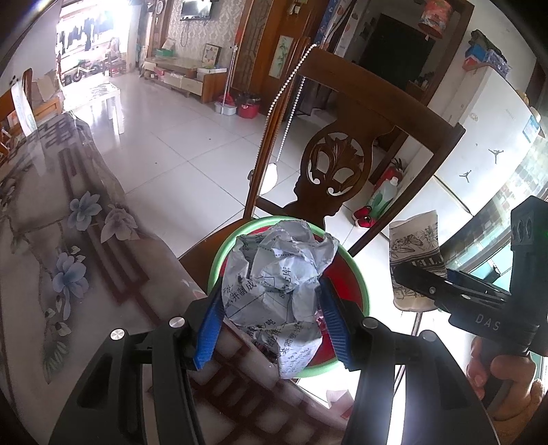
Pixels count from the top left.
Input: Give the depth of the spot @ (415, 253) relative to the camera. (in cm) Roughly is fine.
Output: The spot @ (415, 253) sits about 13 centimetres away.
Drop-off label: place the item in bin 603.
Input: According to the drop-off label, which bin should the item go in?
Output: Bin 603
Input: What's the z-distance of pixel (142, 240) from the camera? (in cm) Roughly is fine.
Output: It's about 19 centimetres away.
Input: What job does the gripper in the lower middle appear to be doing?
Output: It appears to be putting a crumpled wrapper into a round container with a red inside.
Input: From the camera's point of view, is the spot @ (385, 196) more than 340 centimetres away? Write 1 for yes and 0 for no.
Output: 0
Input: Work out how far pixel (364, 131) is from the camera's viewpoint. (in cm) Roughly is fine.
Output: Close to 39 centimetres.
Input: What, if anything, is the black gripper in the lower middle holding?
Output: It is holding a crumpled, shiny silver wrapper or packet.
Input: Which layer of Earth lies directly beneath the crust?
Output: The mantle
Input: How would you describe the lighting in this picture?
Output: Bright indoor lighting
